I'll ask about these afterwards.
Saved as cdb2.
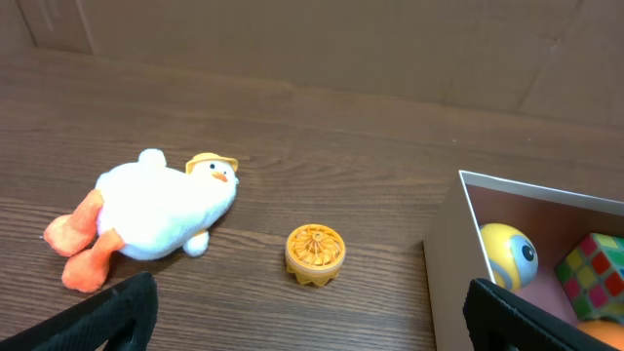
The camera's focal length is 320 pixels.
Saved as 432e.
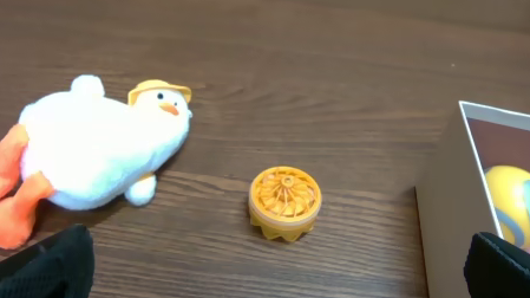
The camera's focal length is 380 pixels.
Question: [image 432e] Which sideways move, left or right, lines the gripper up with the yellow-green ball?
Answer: right

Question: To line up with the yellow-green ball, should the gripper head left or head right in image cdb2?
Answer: right

